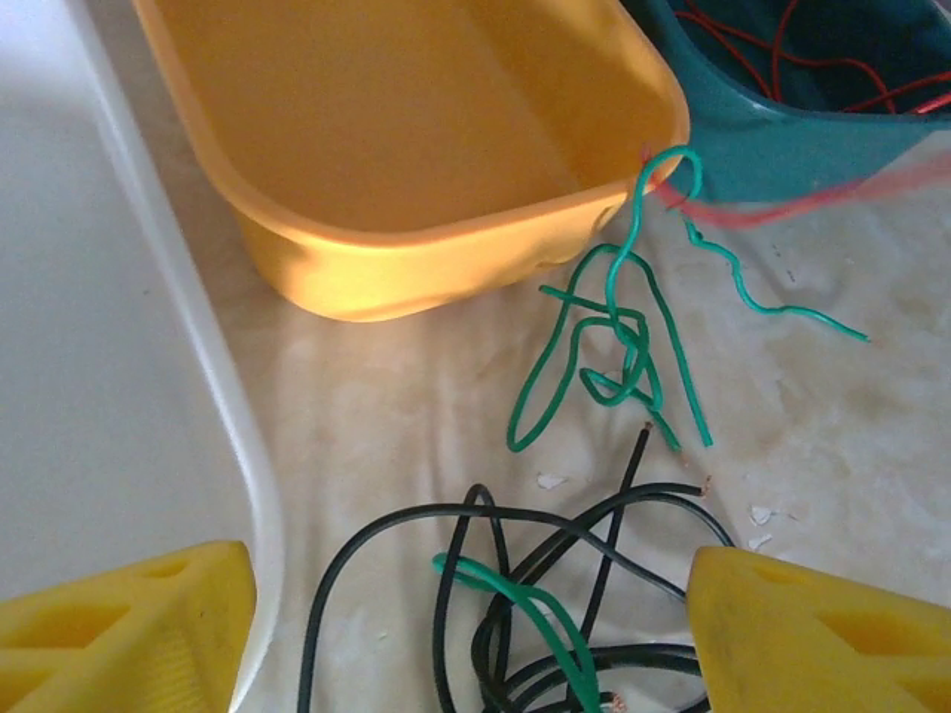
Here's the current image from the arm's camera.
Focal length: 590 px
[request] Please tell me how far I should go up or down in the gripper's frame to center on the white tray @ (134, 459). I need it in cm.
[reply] down by 3.0 cm
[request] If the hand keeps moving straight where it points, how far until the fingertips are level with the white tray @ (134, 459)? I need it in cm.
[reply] 7.2 cm
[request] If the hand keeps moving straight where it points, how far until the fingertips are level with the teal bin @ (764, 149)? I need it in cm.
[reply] 18.3 cm
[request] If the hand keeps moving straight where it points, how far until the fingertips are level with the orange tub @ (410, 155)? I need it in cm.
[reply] 18.9 cm
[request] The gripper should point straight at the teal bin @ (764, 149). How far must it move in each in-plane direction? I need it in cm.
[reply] right by 12.0 cm, up by 4.6 cm
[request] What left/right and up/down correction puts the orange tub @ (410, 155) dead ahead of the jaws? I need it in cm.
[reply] left by 2.5 cm, up by 4.2 cm
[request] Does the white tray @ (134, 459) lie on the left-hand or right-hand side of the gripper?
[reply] left
